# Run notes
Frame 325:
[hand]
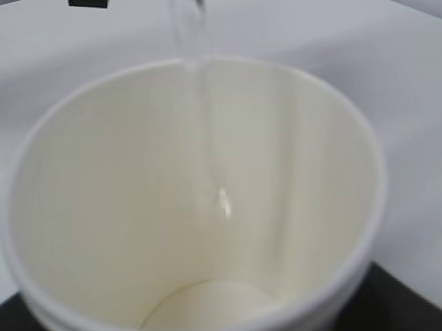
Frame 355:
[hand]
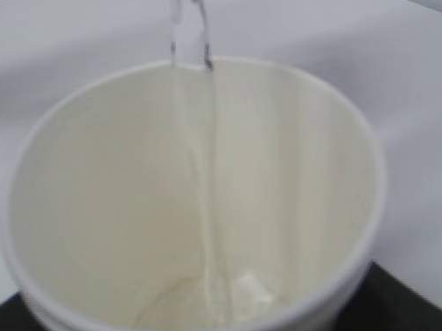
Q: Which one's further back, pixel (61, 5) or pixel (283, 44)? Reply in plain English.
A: Pixel (61, 5) is the farther one.
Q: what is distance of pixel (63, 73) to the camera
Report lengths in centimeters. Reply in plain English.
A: 40.6 cm or so.
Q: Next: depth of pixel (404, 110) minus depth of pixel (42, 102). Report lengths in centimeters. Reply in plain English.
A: Roughly -6.2 cm.
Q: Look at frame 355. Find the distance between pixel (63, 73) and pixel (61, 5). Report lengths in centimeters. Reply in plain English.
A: My estimate is 19.3 cm.
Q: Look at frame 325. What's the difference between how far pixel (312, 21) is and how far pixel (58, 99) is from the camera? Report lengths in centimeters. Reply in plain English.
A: Around 7.0 cm deeper.
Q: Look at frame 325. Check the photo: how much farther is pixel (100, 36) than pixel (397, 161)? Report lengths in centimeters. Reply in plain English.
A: About 20.7 cm further away.
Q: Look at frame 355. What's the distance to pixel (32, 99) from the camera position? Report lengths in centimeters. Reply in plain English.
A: Its depth is about 37.4 cm.
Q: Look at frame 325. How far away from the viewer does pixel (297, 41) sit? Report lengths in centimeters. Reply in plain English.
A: The depth is 41.6 cm.
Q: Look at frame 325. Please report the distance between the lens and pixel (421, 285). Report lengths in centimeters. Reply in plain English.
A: Approximately 20.5 cm.
